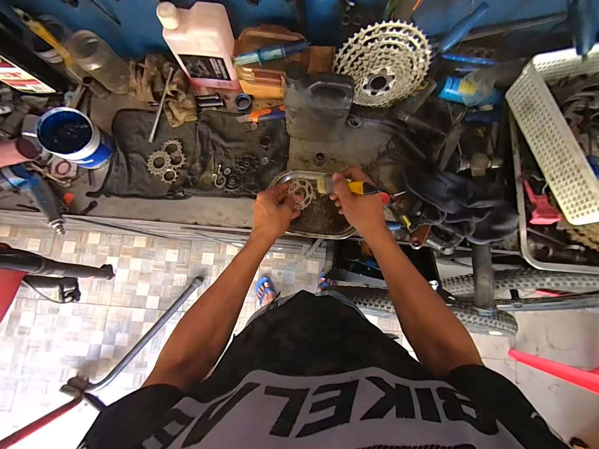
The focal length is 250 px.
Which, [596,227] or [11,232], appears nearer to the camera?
[596,227]

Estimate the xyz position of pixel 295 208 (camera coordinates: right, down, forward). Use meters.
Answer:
(-0.009, -0.033, 0.525)

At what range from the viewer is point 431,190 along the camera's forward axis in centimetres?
54.4

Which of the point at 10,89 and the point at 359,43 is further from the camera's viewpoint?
the point at 10,89

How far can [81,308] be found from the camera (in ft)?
4.371

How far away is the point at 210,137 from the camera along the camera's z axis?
60.6 centimetres

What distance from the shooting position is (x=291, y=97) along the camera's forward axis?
1.553ft

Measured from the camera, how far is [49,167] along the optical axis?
0.585 meters

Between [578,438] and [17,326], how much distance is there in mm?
2800

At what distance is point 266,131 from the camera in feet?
2.023

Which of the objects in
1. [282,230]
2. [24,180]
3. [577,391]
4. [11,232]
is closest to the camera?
[282,230]

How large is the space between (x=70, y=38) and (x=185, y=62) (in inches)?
9.21

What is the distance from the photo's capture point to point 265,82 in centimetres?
50.8

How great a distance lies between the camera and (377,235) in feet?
1.401

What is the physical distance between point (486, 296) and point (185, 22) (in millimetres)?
803

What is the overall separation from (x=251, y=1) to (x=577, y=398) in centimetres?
199.5

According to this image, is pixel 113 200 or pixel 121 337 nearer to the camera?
pixel 113 200

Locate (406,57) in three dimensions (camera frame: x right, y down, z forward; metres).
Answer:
(0.204, -0.319, 0.483)

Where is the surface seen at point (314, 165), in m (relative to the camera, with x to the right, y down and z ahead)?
(0.035, -0.142, 0.610)

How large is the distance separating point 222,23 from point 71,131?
0.408 metres

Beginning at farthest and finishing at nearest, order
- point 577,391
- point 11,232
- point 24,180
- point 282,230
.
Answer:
point 11,232 > point 577,391 > point 24,180 > point 282,230

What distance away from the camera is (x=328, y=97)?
0.458 metres

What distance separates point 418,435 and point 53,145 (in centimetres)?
77.2
